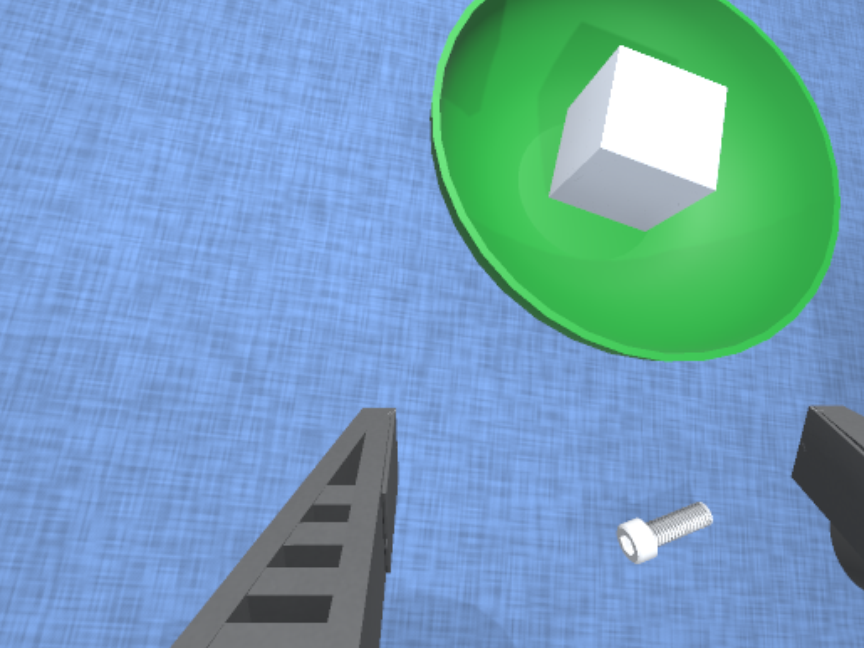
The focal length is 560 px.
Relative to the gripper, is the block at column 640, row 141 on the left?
no

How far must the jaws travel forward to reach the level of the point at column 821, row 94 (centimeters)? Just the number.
27.3

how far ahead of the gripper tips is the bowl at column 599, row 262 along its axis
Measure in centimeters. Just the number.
17.4

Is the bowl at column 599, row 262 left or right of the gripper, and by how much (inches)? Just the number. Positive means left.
-2.0

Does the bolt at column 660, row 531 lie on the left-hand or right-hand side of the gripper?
right

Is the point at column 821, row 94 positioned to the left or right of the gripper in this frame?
right

